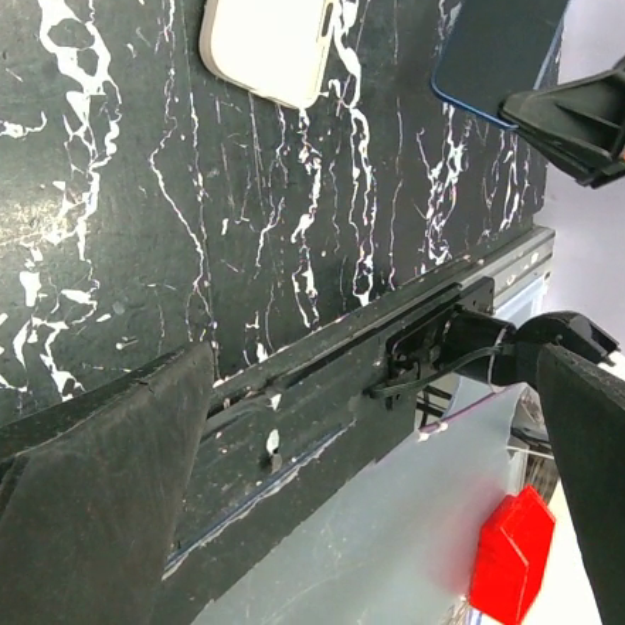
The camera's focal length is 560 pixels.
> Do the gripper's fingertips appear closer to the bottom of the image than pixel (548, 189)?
Yes
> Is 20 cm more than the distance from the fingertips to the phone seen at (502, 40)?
No
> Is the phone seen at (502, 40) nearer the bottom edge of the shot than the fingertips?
No
